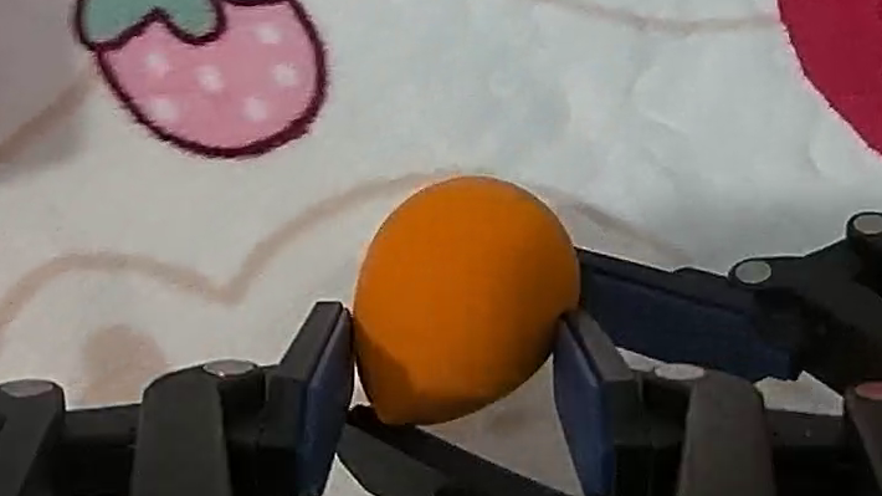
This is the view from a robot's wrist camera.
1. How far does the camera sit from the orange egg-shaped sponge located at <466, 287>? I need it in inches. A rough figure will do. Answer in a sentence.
The estimated depth of the orange egg-shaped sponge located at <466, 287> from the camera is 6 in.
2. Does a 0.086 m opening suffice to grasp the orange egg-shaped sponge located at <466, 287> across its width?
yes
